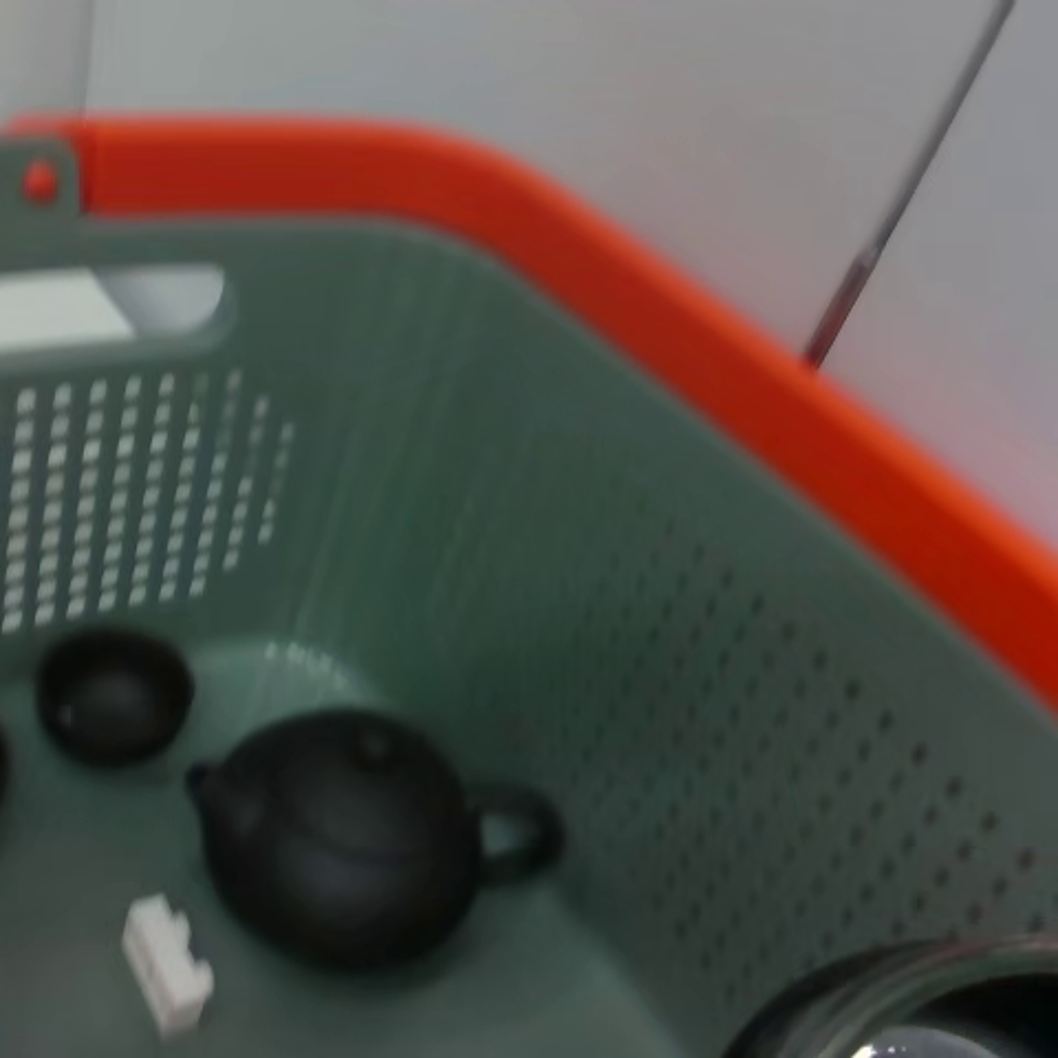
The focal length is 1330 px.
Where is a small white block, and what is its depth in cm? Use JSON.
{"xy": [173, 981], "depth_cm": 35.8}
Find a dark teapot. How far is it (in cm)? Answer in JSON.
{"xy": [340, 827], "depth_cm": 37.3}
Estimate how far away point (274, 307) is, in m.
0.394
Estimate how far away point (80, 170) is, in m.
0.336
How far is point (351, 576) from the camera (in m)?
0.467
